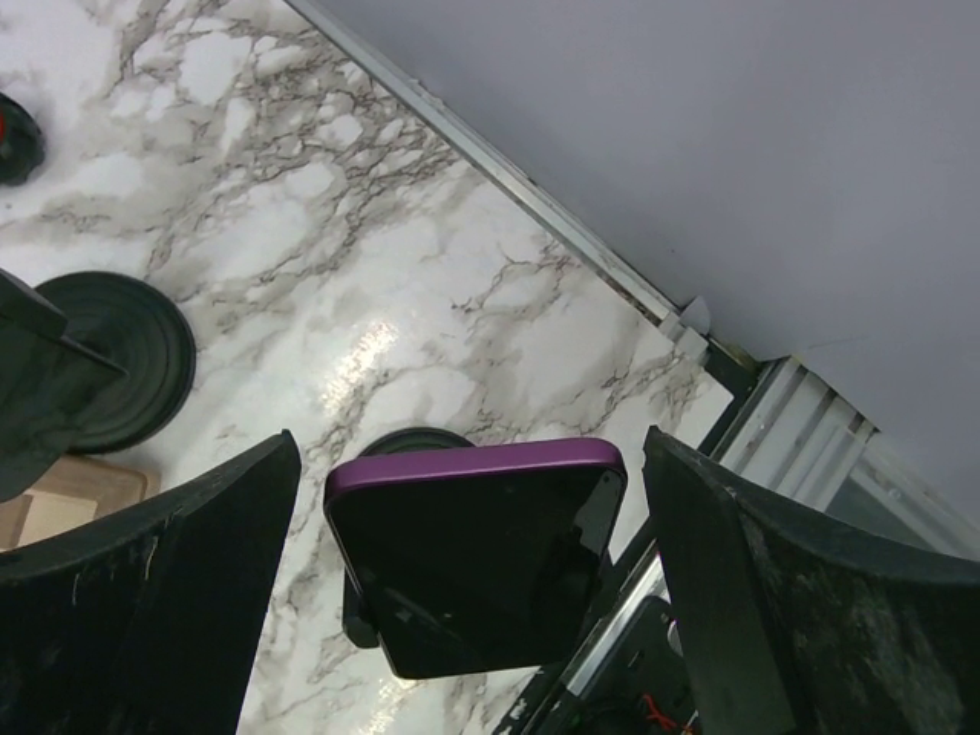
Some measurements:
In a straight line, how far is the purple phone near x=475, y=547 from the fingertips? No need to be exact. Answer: 1in in a straight line.
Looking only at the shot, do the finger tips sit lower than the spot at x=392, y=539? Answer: No.
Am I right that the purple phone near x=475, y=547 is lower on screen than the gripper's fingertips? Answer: Yes.
